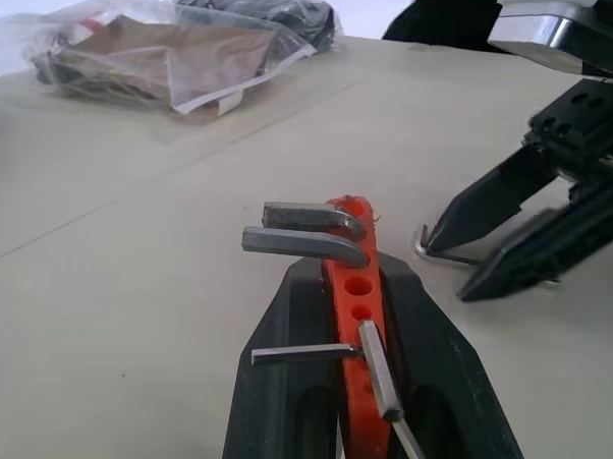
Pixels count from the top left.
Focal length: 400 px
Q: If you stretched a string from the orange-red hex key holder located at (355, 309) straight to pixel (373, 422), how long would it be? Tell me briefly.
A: Roughly 17 millimeters in a straight line.
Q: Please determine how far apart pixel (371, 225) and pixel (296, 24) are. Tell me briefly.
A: About 518 millimeters, straight-line.
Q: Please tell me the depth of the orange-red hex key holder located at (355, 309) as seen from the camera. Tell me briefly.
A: Approximately 67 millimeters.
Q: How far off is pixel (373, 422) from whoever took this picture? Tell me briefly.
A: 58 millimeters from the camera.
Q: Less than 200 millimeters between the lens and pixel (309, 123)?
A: No
